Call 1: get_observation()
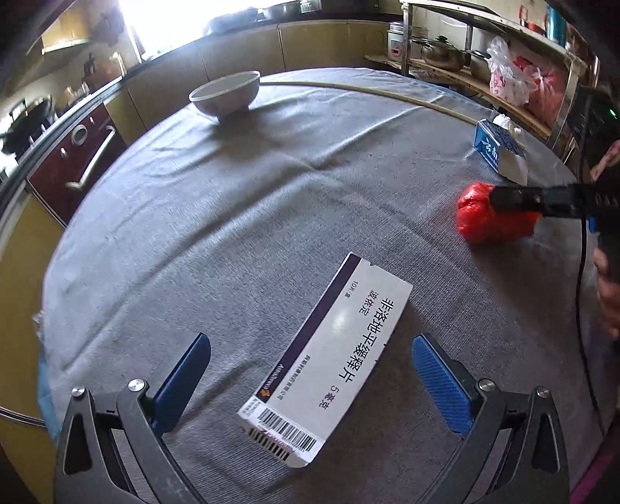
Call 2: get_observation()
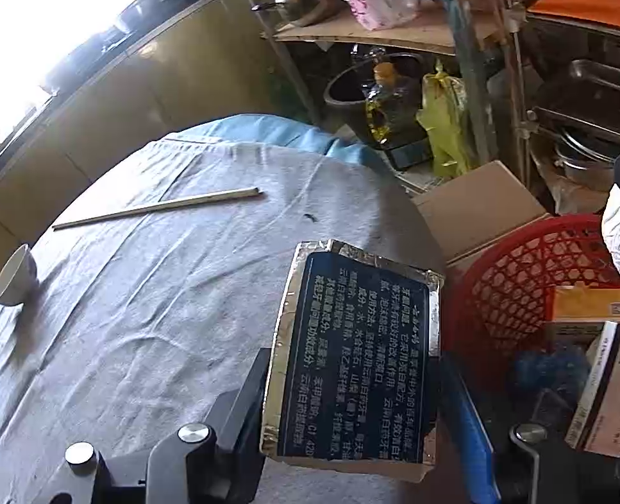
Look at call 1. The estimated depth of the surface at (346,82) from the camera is 35.5 centimeters.
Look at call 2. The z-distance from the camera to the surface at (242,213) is 39.1 centimeters.
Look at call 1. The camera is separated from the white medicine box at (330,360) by 11.6 centimeters.
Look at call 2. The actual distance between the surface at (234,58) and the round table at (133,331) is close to 141.4 centimeters.
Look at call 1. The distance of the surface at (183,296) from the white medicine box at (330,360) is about 11.7 centimeters.
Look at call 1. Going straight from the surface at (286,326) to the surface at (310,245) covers 6.2 centimeters.
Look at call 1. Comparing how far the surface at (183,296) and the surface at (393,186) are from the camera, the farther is the surface at (393,186).
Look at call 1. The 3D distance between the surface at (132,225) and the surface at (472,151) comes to 41.6 centimeters.
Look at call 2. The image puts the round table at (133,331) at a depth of 35.6 centimeters.
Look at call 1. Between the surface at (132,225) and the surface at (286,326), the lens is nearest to the surface at (286,326).
